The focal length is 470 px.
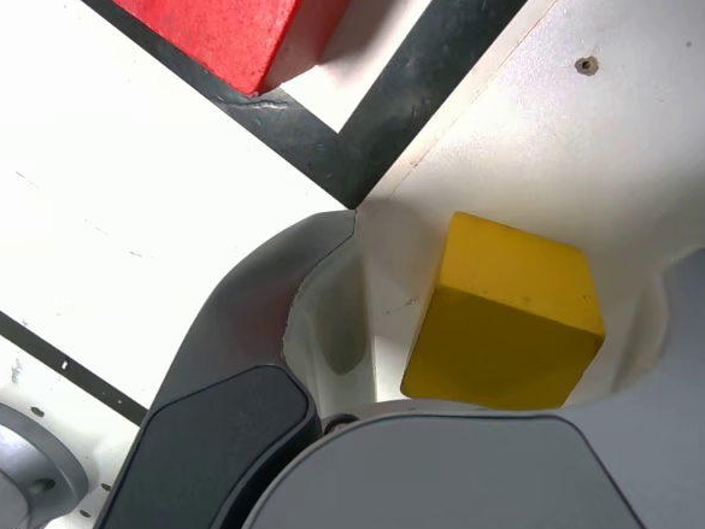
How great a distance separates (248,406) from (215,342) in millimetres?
16

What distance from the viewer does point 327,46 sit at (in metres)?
0.127

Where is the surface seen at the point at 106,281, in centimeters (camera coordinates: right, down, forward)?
(-10.6, 0.7, 20.3)

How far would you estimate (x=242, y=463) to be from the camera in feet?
0.208

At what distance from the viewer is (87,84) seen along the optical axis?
0.507 feet

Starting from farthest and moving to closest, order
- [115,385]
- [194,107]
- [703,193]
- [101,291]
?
[115,385], [101,291], [194,107], [703,193]

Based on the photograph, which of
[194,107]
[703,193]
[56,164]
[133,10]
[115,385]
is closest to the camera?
[133,10]

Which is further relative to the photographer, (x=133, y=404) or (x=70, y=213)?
(x=133, y=404)

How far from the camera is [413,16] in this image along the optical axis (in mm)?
117

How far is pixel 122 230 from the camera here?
185 mm

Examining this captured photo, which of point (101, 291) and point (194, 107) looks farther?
point (101, 291)

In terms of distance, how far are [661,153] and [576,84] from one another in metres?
0.028

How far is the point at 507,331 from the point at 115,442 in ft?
0.842

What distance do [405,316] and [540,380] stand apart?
2.41 inches

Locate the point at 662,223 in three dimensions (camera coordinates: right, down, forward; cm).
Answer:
(8.5, -1.1, 12.6)

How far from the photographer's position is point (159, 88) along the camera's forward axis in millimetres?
148

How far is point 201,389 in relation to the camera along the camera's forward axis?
0.074 m

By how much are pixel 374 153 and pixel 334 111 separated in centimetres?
1.7

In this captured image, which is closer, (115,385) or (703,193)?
(703,193)

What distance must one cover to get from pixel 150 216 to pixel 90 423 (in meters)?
0.163

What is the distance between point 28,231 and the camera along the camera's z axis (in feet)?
0.658

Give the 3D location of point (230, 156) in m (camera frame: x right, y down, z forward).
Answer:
(-0.040, -0.035, 0.154)

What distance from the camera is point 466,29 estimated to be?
11.5cm
